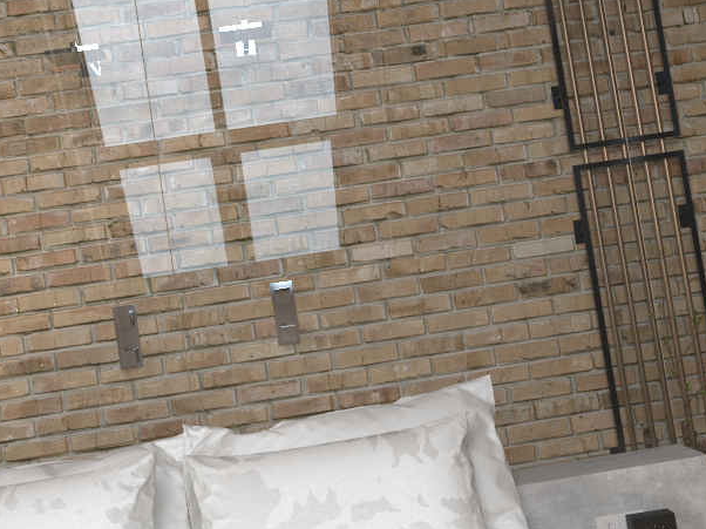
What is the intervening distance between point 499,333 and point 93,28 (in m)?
1.51

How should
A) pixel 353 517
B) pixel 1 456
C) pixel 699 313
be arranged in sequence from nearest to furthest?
pixel 353 517
pixel 1 456
pixel 699 313

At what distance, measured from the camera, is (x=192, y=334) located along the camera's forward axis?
305cm

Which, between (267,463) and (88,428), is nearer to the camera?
(267,463)

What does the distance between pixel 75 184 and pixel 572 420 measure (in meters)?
1.63

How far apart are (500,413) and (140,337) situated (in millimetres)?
1087

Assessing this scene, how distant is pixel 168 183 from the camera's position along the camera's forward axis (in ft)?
10.0

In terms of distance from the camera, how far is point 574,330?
3153 mm

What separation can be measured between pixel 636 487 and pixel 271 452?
105 cm

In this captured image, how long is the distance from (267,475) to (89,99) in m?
1.26

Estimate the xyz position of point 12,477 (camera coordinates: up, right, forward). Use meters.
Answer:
(-0.55, -0.89, 2.69)

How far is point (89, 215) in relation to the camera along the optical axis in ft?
9.93

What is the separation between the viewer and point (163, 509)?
271 cm

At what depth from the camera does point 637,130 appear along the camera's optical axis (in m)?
4.19

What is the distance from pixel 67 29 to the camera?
3.04 metres

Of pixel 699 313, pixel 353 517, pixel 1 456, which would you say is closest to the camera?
pixel 353 517

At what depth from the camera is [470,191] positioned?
3133 mm

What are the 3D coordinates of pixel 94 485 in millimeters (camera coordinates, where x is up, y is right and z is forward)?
(-532, -625, 2512)

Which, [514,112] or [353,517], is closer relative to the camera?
[353,517]

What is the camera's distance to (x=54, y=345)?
3011mm

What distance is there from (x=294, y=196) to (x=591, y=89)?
960mm

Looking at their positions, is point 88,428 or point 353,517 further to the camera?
point 88,428

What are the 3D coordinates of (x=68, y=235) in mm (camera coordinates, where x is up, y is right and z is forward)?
(86, -836, 3022)
